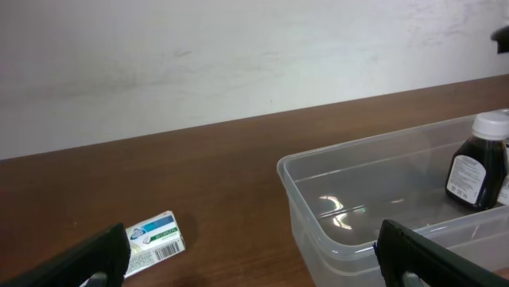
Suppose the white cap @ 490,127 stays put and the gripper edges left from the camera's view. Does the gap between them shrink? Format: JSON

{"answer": "no"}

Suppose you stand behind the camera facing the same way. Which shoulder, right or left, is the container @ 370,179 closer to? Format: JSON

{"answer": "right"}

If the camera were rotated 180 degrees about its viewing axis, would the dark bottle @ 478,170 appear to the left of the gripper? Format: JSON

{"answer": "yes"}

